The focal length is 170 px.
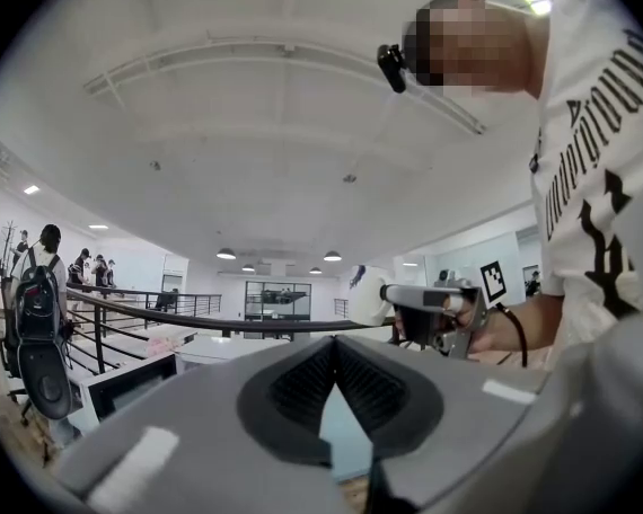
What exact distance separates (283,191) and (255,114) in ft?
5.91

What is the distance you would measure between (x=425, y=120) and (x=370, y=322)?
296.2cm

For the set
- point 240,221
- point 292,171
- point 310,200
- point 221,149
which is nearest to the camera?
point 221,149

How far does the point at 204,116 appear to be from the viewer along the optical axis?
68.18 inches

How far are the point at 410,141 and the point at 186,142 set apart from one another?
12.138 ft

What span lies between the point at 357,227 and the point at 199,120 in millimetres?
4560

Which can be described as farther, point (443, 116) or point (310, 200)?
point (310, 200)

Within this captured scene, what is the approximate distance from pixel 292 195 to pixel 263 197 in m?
0.71

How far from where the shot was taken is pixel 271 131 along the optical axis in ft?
7.11

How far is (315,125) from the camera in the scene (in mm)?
2107

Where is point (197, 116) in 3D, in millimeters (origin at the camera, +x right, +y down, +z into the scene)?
(-1794, -2000, 1699)

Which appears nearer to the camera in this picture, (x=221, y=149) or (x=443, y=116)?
(x=443, y=116)

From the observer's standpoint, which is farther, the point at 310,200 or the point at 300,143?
the point at 310,200

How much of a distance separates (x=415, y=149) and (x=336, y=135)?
137.4cm

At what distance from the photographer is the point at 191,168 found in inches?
104.71

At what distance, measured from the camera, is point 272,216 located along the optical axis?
450.9 centimetres

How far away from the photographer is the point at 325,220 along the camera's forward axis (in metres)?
4.70

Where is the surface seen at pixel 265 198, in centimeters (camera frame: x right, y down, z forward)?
(-132.9, -137.4, 381.0)

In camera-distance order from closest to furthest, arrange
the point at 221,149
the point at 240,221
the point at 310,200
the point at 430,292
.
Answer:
the point at 430,292 → the point at 221,149 → the point at 310,200 → the point at 240,221

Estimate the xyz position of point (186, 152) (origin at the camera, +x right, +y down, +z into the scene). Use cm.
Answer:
(-242.2, -184.4, 229.0)

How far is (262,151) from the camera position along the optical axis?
8.331 ft

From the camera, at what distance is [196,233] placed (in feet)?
15.00

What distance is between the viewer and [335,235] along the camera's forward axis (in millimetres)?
5453
